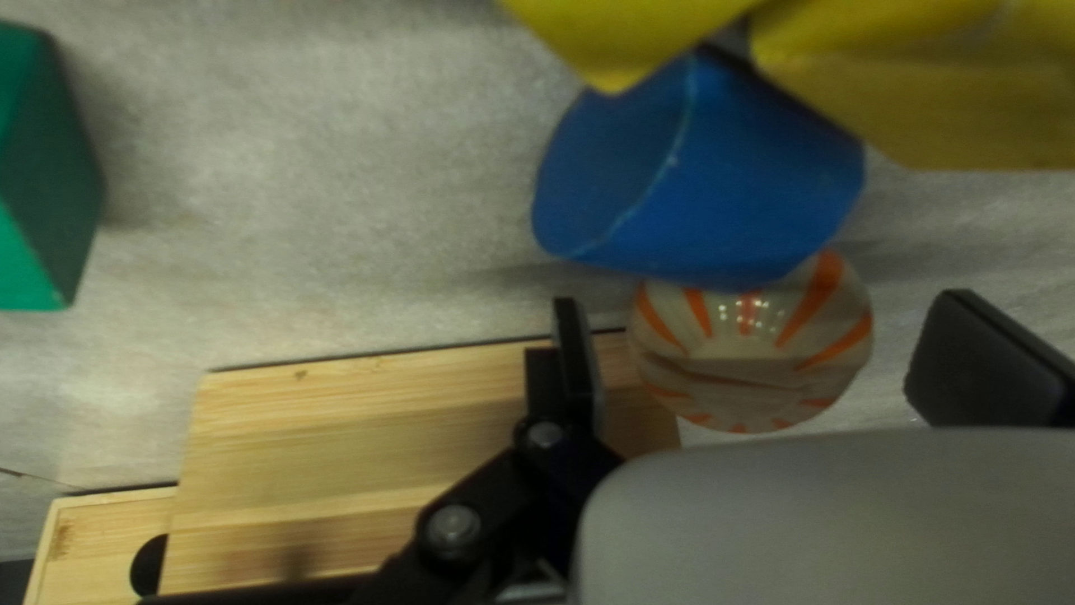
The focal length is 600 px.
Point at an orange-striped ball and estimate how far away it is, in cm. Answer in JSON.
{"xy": [744, 365], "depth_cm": 13.1}
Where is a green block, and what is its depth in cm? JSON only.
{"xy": [46, 168], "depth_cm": 9.0}
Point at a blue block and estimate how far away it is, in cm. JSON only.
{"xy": [718, 180], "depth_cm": 8.8}
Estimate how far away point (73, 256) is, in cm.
10.4
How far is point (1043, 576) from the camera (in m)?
0.064
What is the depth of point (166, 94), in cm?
9.8
